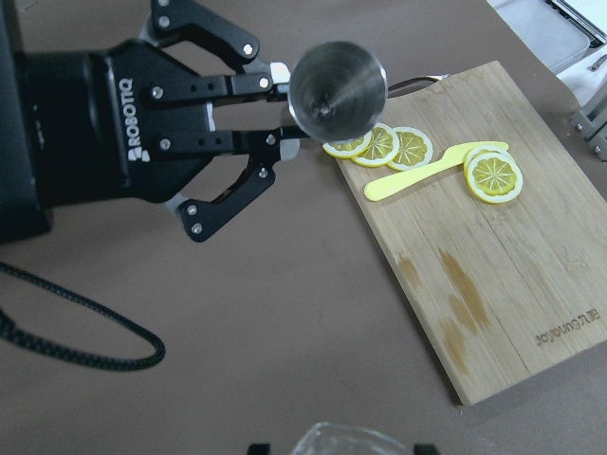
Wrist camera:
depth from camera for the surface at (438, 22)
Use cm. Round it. 59
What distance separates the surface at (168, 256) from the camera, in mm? 451
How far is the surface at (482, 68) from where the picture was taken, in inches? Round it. 21
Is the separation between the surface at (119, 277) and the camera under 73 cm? yes
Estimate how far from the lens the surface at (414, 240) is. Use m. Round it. 0.44
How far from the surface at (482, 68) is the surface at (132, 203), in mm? 438
